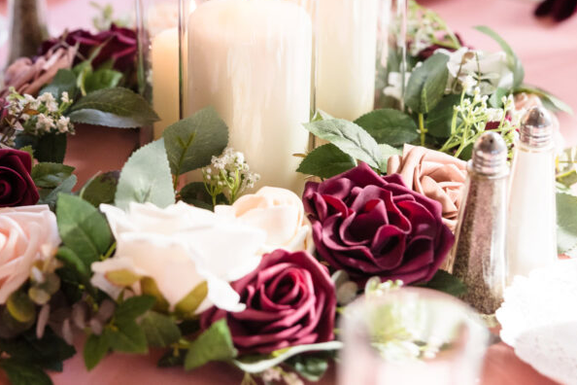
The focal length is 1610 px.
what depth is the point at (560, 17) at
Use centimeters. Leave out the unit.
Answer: 122.6
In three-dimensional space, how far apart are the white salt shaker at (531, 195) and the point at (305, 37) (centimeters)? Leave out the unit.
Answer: 14.7
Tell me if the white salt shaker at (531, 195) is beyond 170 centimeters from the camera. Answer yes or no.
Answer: No.
